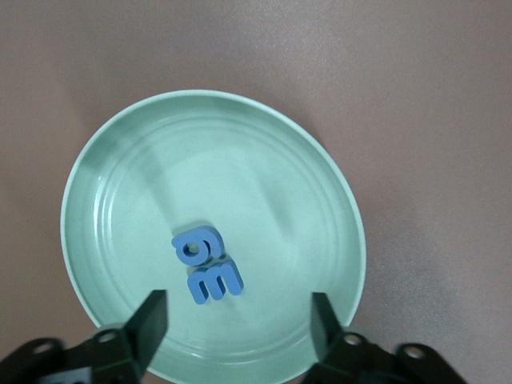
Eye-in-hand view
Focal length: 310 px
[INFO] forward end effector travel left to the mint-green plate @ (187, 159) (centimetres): 5.0
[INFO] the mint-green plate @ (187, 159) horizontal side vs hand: left
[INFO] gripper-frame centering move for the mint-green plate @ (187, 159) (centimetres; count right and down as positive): -3.7, -8.2
